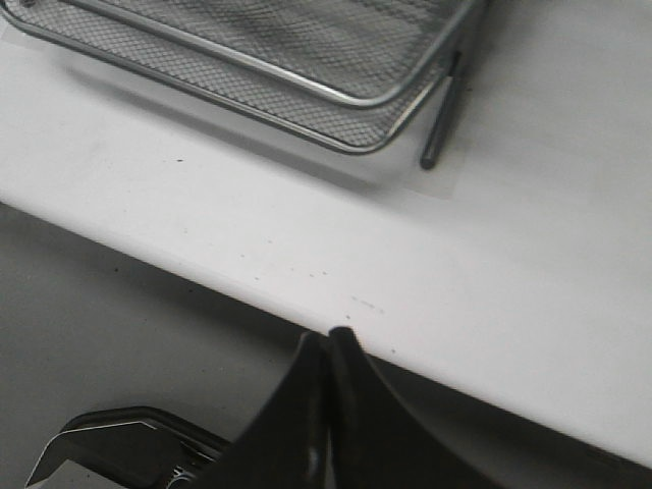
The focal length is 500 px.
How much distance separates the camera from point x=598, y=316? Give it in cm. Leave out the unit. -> 28.4
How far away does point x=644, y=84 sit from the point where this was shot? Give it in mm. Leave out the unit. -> 314
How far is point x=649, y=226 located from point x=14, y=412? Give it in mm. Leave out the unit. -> 1184
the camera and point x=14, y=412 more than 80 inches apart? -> No.
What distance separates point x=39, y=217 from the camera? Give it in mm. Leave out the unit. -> 310
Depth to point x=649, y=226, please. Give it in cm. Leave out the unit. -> 29.5
